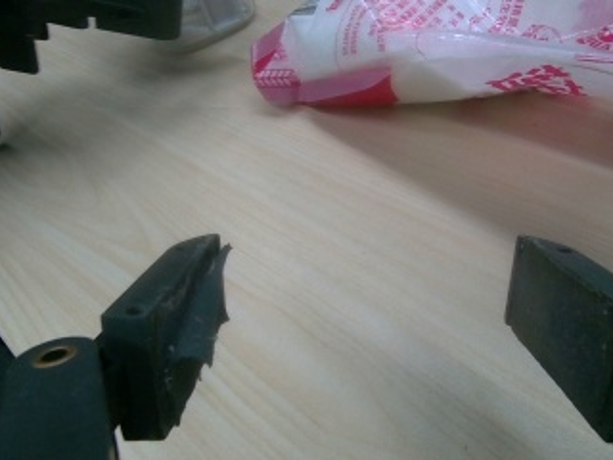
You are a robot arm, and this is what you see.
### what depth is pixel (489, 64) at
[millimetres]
162 mm

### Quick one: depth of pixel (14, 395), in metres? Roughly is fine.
0.06 m

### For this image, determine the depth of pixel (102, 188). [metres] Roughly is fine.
0.22 m

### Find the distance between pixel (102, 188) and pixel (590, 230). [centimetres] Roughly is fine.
22 cm

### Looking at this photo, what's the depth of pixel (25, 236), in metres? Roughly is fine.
0.21 m

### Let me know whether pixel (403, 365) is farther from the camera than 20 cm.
No

